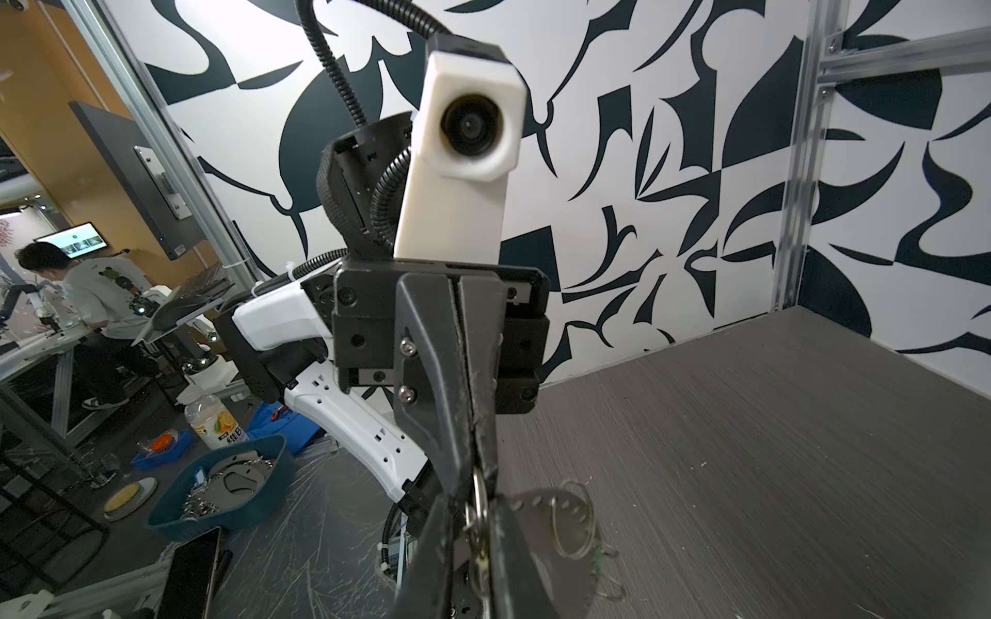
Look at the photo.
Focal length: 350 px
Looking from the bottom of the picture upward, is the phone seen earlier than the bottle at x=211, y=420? Yes
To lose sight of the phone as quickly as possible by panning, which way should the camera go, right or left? Right
